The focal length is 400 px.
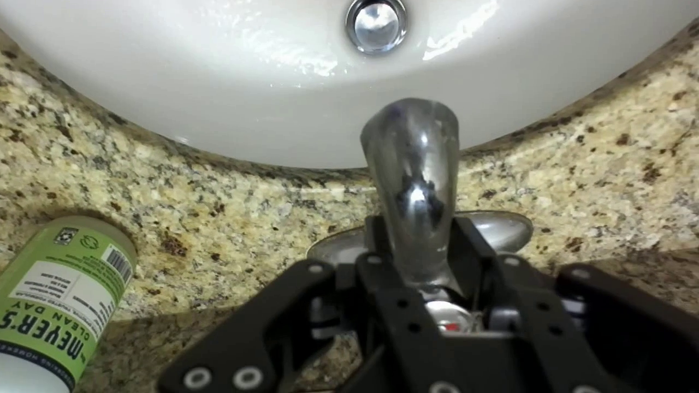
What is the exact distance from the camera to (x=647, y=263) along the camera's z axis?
28.2 centimetres

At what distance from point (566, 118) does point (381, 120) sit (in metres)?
0.138

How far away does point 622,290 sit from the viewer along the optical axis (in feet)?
0.375

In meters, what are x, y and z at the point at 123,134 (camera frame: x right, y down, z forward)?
(-0.134, -0.038, 0.238)

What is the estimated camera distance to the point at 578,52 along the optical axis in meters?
0.221

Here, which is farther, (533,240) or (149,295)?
(149,295)

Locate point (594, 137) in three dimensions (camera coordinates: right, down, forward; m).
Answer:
(0.142, -0.035, 0.232)

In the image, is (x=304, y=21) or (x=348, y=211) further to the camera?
(x=348, y=211)

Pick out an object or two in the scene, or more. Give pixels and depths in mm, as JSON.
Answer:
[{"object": "white basin", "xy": [246, 109], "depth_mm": 248}, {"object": "tap", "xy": [415, 164], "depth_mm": 149}]

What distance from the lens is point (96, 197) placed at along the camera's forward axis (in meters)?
0.264

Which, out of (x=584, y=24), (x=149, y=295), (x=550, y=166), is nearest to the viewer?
(x=584, y=24)

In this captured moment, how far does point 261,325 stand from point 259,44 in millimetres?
182

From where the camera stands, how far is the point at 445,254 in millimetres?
171

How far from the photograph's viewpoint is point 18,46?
0.704 ft

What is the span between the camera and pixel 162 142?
0.814 ft

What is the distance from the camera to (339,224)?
277 mm

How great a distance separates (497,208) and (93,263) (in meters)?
0.258

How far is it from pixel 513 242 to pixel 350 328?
7.04 inches
